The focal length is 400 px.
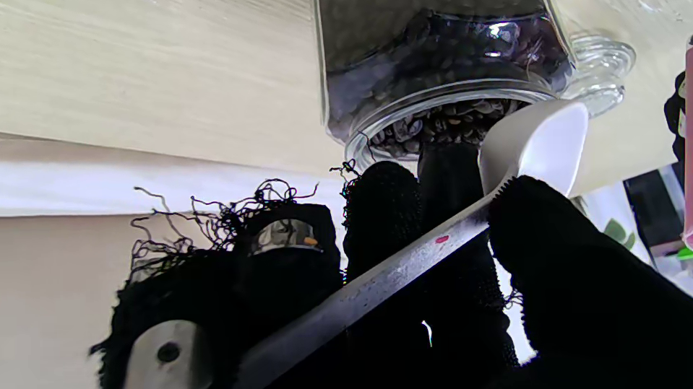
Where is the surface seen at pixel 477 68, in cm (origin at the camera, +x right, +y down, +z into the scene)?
(4.7, -4.5, 13.6)

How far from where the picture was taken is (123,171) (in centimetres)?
42.1

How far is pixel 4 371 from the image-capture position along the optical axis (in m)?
0.313

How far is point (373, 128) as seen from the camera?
0.491 ft

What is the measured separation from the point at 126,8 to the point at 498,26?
0.780 feet

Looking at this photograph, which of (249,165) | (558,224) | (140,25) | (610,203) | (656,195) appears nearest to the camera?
(558,224)

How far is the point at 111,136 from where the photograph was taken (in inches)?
15.88

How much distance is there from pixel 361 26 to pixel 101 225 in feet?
1.162

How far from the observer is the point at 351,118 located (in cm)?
15.6

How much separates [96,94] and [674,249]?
298.5 cm

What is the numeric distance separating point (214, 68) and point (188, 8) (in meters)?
0.062

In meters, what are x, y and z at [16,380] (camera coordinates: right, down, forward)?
(-0.242, 0.137, 0.314)

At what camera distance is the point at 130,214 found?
410 mm

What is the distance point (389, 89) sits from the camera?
0.470 ft

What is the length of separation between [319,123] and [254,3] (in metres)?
0.166

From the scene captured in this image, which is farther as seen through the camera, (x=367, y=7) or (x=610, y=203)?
(x=610, y=203)

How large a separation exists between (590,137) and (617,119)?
5.0 centimetres

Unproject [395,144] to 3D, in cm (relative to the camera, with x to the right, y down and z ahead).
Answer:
(2.6, -2.6, 20.0)

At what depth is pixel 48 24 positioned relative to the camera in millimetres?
266

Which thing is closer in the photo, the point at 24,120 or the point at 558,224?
the point at 558,224

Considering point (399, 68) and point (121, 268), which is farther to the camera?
point (121, 268)

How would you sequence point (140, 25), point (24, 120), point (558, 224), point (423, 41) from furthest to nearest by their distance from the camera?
point (24, 120) → point (140, 25) → point (423, 41) → point (558, 224)

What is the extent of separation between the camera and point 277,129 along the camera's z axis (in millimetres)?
421
